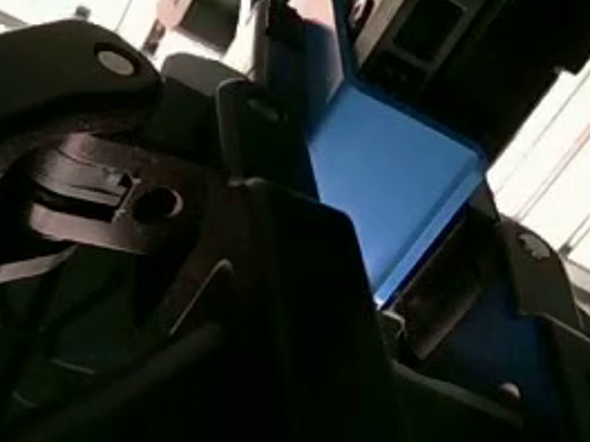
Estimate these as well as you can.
How far is the point at column 401, row 429 from where the picture was taken?
~7.7 cm.
So how far is the point at column 470, row 226 from the point at column 421, row 378?
~4.5 cm.
Would the point at column 421, row 378 be more than 20 cm from the camera in this shot? Write 1 for yes and 0 for no.
0
How far off is the point at column 97, row 311 from whoever took this picture?
~154.9 cm.
Not the pixel distance, the real one: how far is the point at column 526, row 291 from the point at column 88, row 396?
~6.4 cm.
What's the camera depth reading for the point at column 470, row 226?
~13.4 cm.
What is the range offset of the point at column 284, row 117 behind the point at column 88, row 396?
~4.2 cm.
